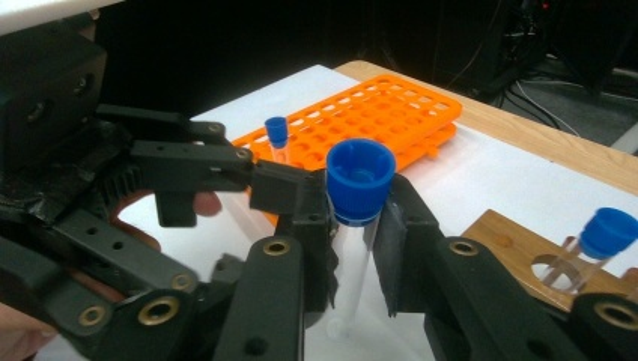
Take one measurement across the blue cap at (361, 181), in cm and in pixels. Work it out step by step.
Real size ≈ 2.0 cm
Edges: (361, 139), (361, 224)
Size in pixels = 224 - 139 = 85 px
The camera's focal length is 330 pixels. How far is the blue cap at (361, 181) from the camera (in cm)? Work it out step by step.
Depth = focal length · real size / size in pixels = 330 · 2.0 / 85 = 7.8 cm
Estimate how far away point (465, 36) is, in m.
1.338
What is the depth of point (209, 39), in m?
1.024
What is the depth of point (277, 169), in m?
0.152
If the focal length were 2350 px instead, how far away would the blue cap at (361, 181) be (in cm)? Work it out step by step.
Depth = focal length · real size / size in pixels = 2350 · 2.0 / 85 = 55.3 cm
